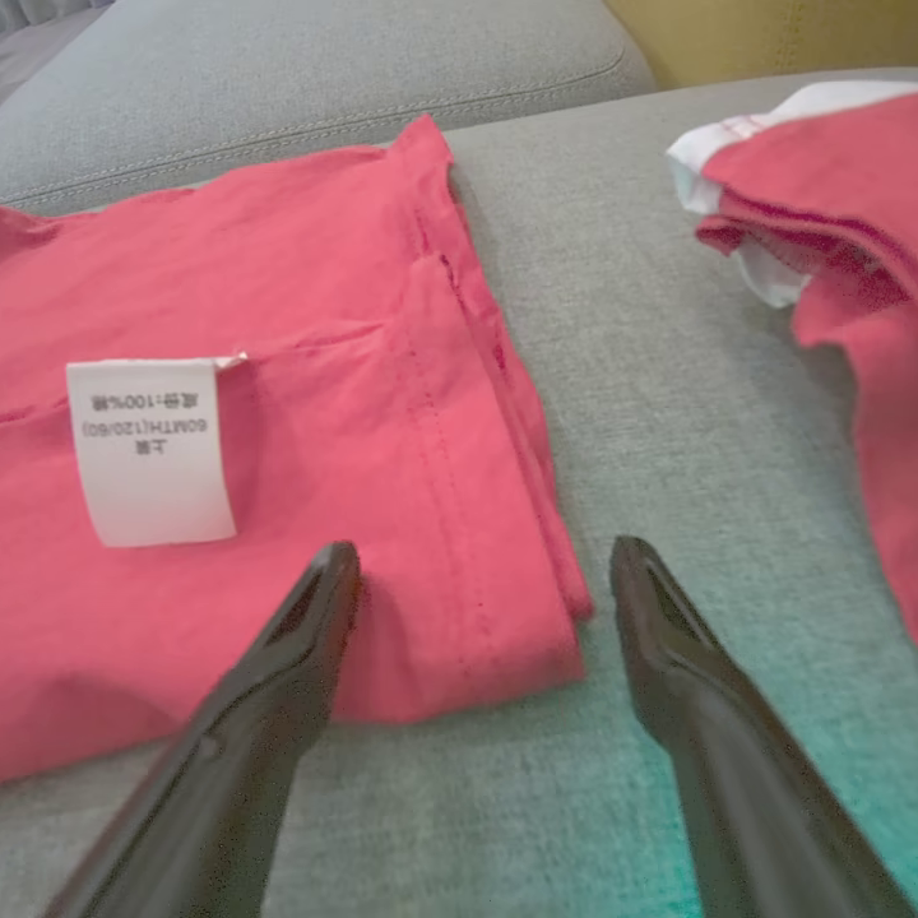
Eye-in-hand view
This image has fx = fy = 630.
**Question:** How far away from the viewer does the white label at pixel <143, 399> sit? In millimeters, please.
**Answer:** 110

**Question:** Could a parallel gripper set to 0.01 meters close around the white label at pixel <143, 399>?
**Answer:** no

